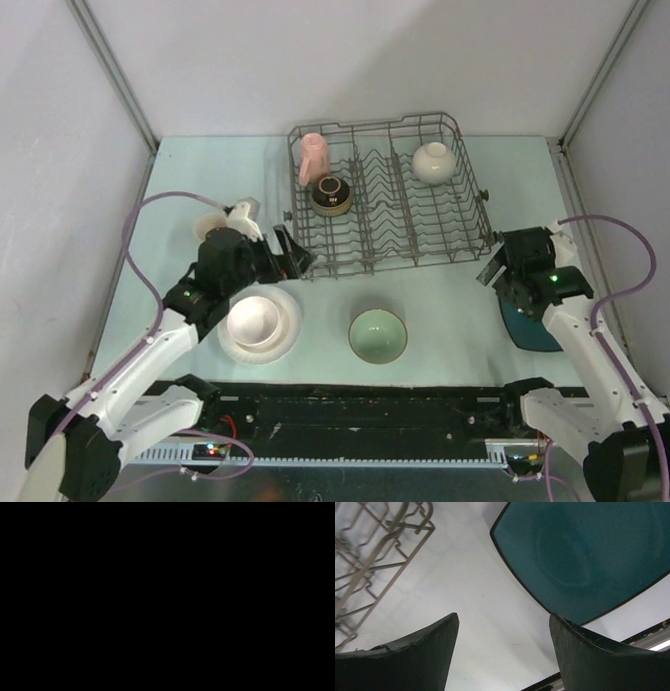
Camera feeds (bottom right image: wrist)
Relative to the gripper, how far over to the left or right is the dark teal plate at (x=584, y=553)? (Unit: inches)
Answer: Should be 3.8 inches to the right.
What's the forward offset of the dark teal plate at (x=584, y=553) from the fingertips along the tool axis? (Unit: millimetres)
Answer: About 86 millimetres along the axis.
